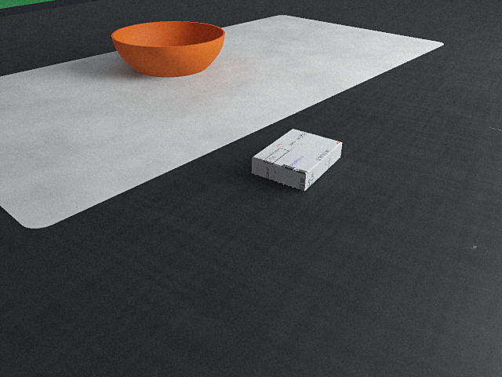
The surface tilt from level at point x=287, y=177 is 90°.
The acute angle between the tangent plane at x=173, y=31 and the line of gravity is 19°.
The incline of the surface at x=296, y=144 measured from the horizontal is 0°.
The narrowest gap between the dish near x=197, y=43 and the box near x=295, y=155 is 17.4 cm.
